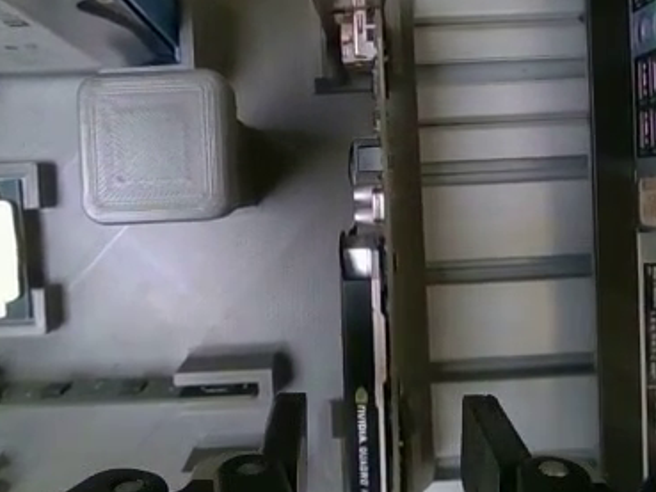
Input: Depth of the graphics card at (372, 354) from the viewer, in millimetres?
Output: 201
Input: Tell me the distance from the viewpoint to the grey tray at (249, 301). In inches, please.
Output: 10.8
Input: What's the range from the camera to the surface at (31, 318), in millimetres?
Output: 263
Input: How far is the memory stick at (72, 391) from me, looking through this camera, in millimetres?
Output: 267
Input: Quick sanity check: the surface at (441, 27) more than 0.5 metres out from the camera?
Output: no
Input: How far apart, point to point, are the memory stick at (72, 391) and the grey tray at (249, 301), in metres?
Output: 0.074
